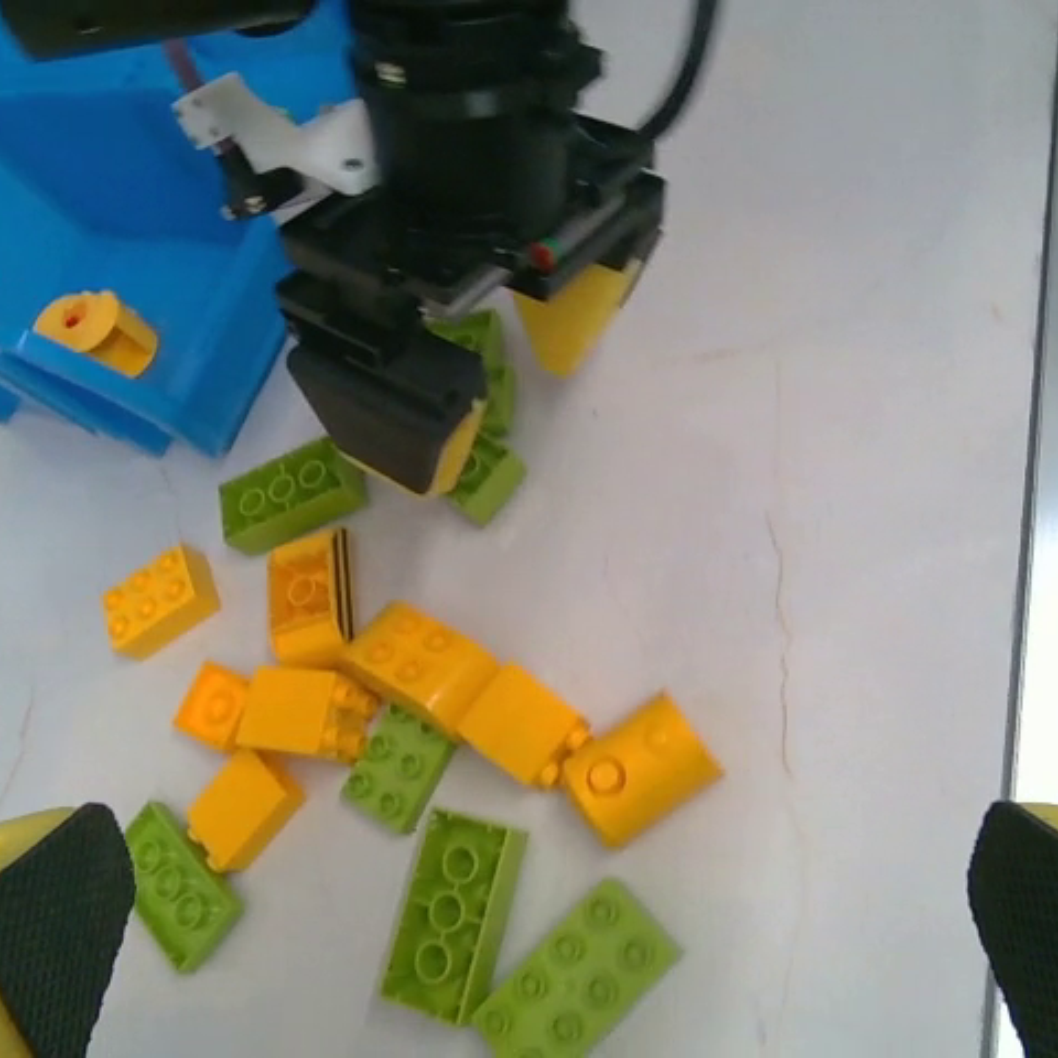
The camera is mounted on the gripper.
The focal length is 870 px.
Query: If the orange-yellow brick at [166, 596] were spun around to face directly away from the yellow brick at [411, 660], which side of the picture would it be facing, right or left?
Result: left
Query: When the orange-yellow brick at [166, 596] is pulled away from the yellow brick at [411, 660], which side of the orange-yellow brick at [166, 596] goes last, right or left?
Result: right
